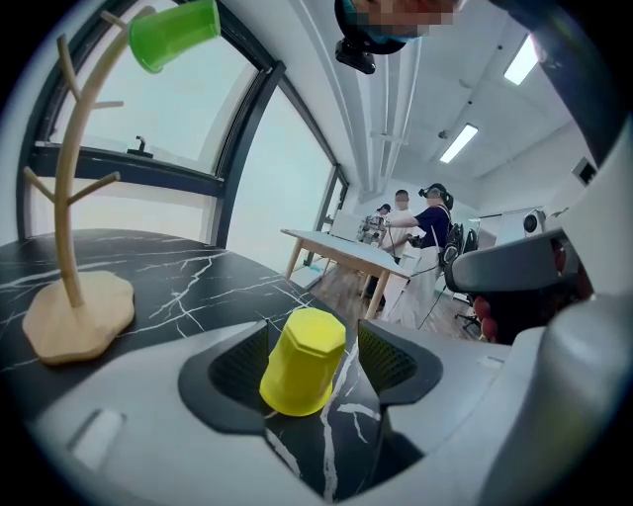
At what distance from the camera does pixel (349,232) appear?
Approximately 1427 mm

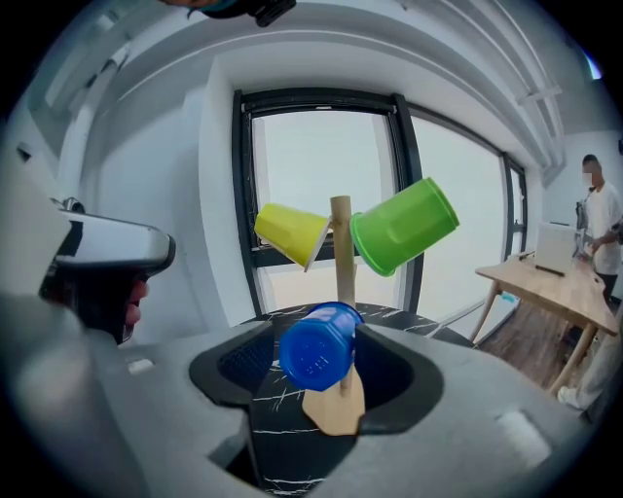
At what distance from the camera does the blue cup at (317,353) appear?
Approximately 85 mm

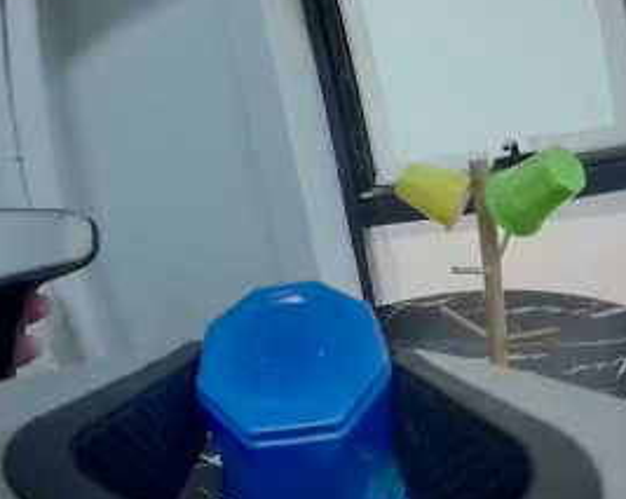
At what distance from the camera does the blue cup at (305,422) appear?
Approximately 78 mm

